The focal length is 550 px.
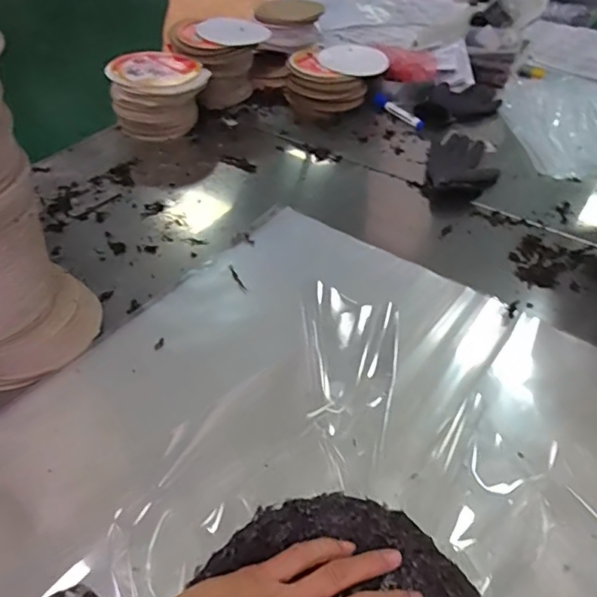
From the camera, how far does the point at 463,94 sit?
1.129 meters

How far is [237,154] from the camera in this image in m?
0.938

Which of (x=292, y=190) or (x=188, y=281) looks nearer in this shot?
(x=188, y=281)

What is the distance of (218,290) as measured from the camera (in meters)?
0.684

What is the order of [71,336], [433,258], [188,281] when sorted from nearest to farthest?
[71,336] → [188,281] → [433,258]

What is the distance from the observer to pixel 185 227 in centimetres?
79.8

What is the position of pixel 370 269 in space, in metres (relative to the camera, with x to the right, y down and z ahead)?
(0.092, -0.037, 0.701)

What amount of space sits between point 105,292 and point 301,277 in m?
0.245

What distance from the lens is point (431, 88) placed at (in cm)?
109.8

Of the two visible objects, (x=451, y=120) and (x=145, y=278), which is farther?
(x=451, y=120)

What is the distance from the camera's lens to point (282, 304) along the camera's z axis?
2.167 ft

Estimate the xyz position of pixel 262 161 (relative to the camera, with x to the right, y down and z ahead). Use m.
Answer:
(-0.061, -0.232, 0.933)

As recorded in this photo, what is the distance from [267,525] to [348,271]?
1.276 feet

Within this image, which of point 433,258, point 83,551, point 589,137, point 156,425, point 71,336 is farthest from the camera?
point 589,137

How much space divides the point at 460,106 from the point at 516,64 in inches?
9.07

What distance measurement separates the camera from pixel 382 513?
0.377 m

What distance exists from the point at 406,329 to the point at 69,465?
15.21 inches

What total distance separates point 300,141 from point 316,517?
75.7cm

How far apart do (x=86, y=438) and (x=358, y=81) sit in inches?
31.80

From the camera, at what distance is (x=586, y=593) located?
43.1cm

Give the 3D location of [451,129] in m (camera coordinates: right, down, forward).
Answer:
(0.287, -0.317, 1.025)

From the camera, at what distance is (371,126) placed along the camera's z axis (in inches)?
40.37

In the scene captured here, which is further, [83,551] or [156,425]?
[156,425]
